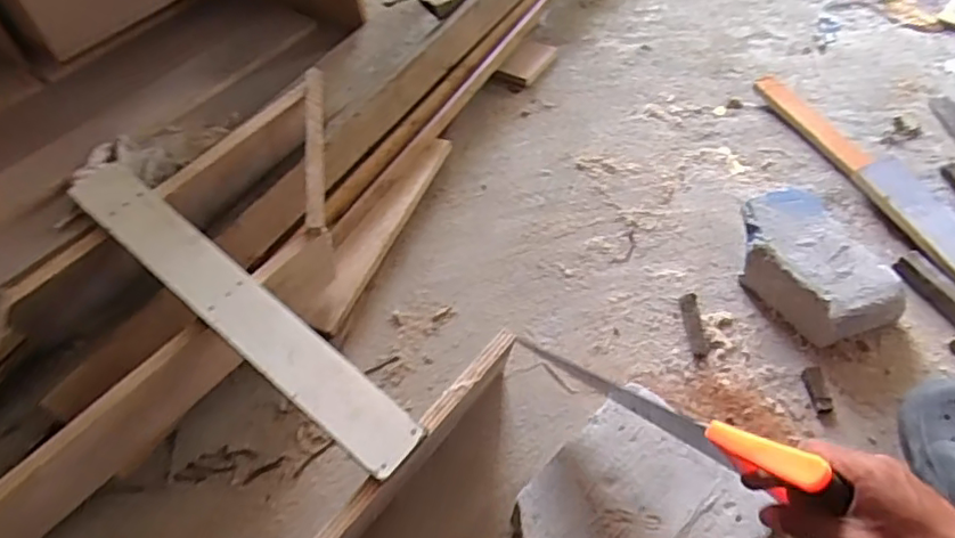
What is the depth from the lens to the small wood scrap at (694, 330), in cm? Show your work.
Opposite edges: (685, 293), (702, 359)
True span across the line of sight ~ 8.7 cm
Apparent span = sqrt((702 - 685)**2 + (359 - 293)**2) = 68 px
Focal length ~ 650 px
Distance from the camera = focal length * true span / apparent span = 650 * 8.7 / 68 = 83.2 cm
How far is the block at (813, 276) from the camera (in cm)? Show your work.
Opposite edges: (748, 199), (879, 327)
True span across the line of sight ~ 23.7 cm
Apparent span = sqrt((879 - 748)**2 + (327 - 199)**2) = 183 px
Distance from the camera = focal length * true span / apparent span = 650 * 23.7 / 183 = 84.2 cm
